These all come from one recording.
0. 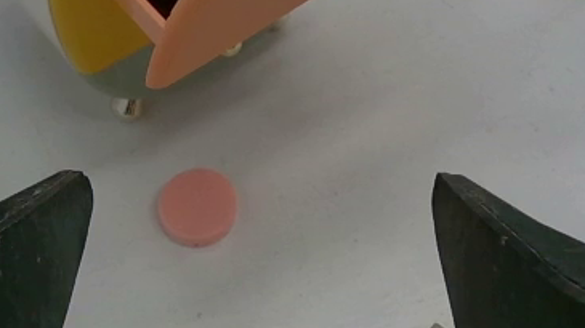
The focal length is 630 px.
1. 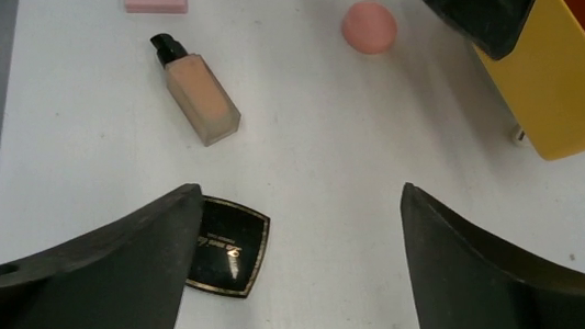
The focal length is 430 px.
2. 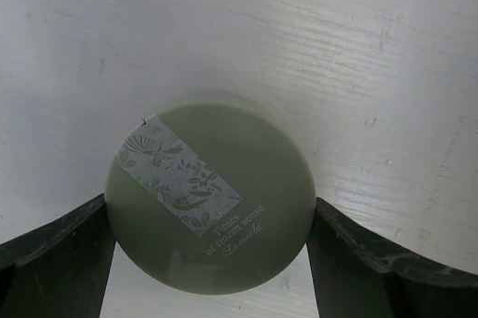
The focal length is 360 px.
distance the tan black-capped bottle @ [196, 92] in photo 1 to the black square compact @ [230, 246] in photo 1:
122 mm
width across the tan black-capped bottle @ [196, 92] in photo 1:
36 mm
